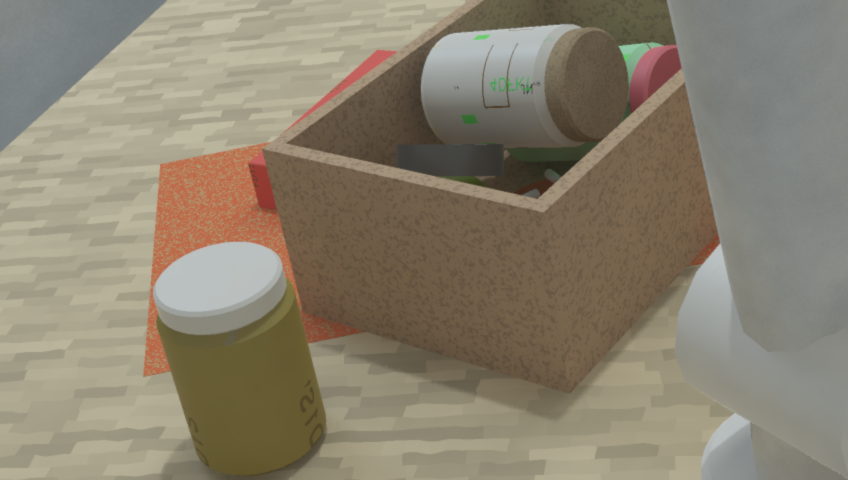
what is distance of point (487, 180) to the camera
I need it in meters. A rough figure will do. Return JSON.
=> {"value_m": 1.06}
Looking at this photo, what's the depth of the jar near (239, 358) (meters)? A rough figure will do. Return JSON.
=> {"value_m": 0.79}
Tell me which of point (348, 15) and point (635, 265) is more distant from the lens. Return JSON.
=> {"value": "point (348, 15)"}
please estimate depth for point (61, 143)
I need it in meters. A rough figure will do. Return JSON.
=> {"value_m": 1.24}
What's the as-the-crow-flies distance from point (267, 317) to point (487, 180) (meters)? A rough figure will do. Return JSON.
=> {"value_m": 0.31}
